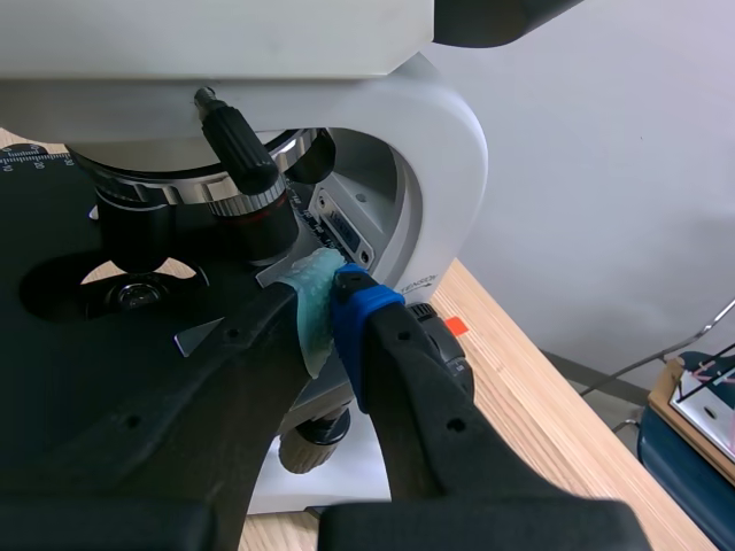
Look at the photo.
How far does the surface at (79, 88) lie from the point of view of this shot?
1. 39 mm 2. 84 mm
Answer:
2.
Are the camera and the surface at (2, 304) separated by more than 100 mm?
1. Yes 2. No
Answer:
1.
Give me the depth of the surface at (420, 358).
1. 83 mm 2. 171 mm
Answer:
1.
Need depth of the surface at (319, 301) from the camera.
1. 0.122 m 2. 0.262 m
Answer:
1.
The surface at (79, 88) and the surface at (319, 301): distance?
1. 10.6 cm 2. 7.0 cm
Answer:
2.
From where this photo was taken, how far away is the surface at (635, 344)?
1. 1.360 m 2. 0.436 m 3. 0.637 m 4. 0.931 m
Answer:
1.
